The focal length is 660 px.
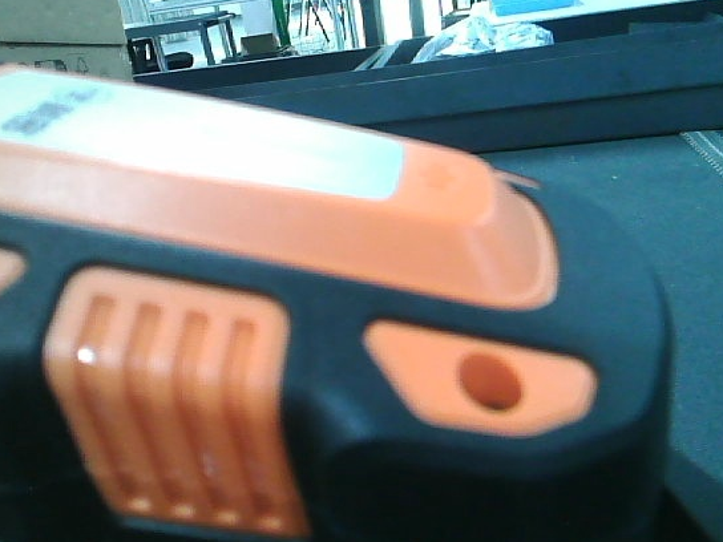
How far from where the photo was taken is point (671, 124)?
603mm

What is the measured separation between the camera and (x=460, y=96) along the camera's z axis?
0.63m

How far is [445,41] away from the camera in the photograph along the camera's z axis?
141.4 centimetres

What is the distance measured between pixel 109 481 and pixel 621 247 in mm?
62

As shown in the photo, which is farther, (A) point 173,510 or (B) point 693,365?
(B) point 693,365

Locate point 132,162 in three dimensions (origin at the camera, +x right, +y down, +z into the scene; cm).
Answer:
(-2.6, -1.2, 7.5)

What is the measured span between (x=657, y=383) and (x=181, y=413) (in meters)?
0.05

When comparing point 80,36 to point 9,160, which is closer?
point 9,160

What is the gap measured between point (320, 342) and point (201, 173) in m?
0.03

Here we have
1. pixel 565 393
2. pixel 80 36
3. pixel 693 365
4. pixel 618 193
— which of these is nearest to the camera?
pixel 565 393

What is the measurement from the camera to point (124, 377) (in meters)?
0.06

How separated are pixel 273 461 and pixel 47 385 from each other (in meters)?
0.02

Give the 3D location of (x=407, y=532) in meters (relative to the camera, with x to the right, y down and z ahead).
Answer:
(0.004, 0.025, 0.063)

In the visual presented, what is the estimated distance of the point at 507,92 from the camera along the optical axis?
619 millimetres

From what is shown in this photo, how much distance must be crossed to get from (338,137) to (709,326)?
12.21 inches

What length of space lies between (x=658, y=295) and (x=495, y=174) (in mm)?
26

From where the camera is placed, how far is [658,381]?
64mm

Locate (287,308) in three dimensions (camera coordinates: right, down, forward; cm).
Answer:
(-0.7, 0.4, 6.5)

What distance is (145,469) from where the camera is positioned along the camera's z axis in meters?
0.07

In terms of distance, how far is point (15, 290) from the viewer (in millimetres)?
64

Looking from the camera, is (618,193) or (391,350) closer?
(391,350)

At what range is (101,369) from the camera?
0.06 m

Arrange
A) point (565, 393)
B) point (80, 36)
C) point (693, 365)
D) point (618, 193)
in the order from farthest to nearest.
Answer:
point (80, 36) > point (618, 193) > point (693, 365) > point (565, 393)
